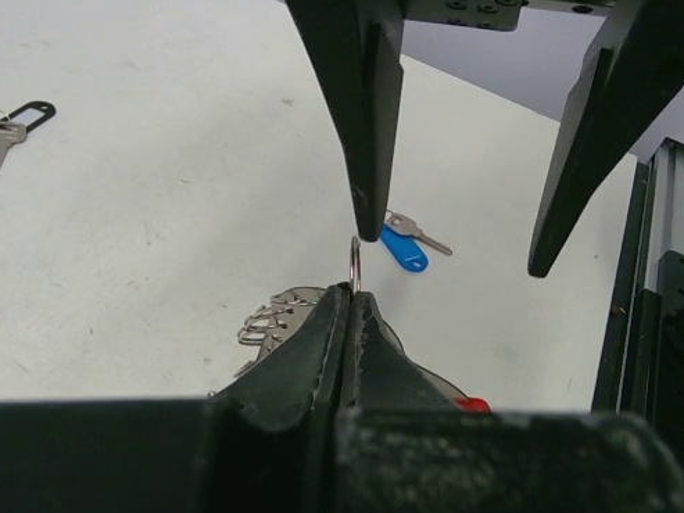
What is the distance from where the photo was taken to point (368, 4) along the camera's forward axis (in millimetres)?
125

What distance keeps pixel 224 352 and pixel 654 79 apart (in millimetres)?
254

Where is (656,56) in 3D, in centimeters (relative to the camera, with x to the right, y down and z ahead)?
(6.6, -4.2, 11.0)

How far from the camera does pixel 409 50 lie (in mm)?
655

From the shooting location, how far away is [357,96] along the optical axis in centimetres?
14.1

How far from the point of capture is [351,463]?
33 mm

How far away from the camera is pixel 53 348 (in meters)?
0.293

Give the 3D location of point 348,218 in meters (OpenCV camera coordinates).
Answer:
(0.005, -0.028, 0.404)

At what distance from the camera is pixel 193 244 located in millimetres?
360

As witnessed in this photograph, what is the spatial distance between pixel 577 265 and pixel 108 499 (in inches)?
16.99

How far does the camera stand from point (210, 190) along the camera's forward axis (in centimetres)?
39.8

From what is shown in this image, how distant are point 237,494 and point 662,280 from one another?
1.477 ft

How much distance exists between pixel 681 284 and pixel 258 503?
451 mm

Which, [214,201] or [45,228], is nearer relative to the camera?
[45,228]

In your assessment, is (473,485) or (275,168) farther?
(275,168)

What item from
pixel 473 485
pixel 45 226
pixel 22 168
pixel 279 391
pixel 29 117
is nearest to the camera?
pixel 473 485

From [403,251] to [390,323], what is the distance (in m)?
0.065

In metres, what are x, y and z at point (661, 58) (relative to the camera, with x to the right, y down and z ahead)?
(0.068, -0.042, 0.110)

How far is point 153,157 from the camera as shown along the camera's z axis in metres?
0.411

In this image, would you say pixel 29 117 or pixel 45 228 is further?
pixel 29 117

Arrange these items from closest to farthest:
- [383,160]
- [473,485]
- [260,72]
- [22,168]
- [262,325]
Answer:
[473,485] → [383,160] → [262,325] → [22,168] → [260,72]

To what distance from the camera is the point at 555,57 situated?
1.904 ft

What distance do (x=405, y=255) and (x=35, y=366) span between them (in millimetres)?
232
